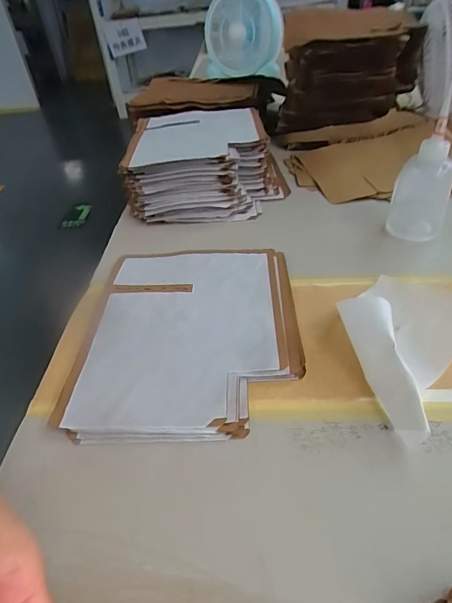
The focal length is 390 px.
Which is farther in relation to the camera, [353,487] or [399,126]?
[399,126]

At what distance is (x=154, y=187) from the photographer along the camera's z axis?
1.788 feet

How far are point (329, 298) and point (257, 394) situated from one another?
14.9 cm

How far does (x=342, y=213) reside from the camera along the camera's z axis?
0.558 metres

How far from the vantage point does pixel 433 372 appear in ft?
1.106

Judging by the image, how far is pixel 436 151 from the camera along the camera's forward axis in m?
0.441

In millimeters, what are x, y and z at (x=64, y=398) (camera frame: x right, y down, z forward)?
(-138, 83, 337)

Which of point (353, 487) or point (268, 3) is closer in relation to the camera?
point (353, 487)

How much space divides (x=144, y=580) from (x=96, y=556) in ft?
0.116

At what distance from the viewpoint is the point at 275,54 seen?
1.114m

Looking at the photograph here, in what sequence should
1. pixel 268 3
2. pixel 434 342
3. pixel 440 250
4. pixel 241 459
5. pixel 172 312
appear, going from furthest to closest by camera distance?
pixel 268 3 > pixel 440 250 > pixel 172 312 > pixel 434 342 > pixel 241 459

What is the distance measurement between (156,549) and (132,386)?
128 mm

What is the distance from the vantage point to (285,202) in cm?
59.6

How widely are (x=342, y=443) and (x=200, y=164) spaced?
15.32 inches

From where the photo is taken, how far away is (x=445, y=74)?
2.355ft

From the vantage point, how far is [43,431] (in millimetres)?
317

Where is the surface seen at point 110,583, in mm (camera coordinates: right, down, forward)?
(-70, 172, 239)

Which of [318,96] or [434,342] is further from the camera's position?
[318,96]

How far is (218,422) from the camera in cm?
31.1

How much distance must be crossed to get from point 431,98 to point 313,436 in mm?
767

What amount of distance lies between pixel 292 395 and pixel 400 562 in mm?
133

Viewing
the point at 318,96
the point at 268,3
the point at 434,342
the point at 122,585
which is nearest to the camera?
the point at 122,585

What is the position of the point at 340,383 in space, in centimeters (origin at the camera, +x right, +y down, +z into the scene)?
(9.9, 7.1, 34.0)
